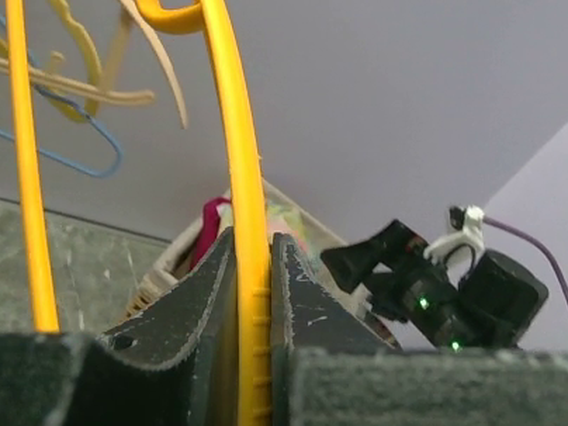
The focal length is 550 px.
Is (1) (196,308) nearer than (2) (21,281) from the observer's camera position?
Yes

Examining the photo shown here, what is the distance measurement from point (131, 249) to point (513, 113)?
696 millimetres

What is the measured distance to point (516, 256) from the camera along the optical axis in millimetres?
1018

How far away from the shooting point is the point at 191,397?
0.05 m

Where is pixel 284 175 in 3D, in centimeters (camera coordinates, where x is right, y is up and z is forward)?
(0.1, 6.5, 93.2)

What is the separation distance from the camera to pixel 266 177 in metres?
0.93

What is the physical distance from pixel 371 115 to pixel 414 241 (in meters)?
0.34

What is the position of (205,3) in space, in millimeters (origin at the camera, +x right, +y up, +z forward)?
(-21, 56, 143)

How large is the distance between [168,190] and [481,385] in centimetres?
88.5

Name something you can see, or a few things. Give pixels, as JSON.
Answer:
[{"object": "yellow hanger", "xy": [218, 48]}]

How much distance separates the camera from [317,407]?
0.03 meters

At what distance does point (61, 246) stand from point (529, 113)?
0.81 meters

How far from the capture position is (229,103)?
0.433ft

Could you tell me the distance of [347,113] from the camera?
2.865ft

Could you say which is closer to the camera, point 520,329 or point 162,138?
point 520,329

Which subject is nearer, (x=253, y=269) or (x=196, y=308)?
(x=196, y=308)

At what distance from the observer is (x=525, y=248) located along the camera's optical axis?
1008 mm

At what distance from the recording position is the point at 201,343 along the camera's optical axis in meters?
0.08
